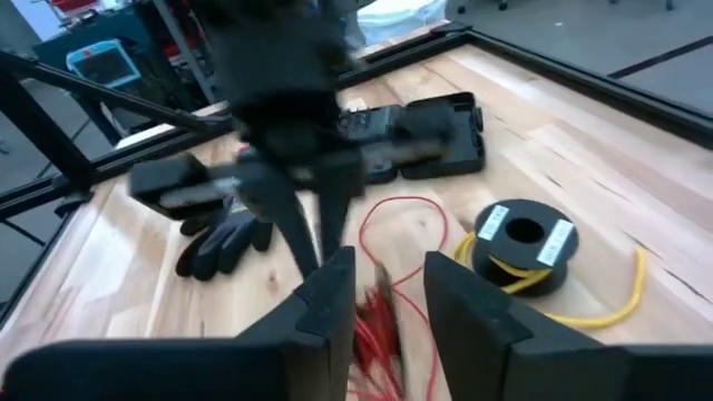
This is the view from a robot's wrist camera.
- I want to know the distance between the gripper fingertips and the small black spool. A rough figure will do. Spell it out.
- Nineteen centimetres.
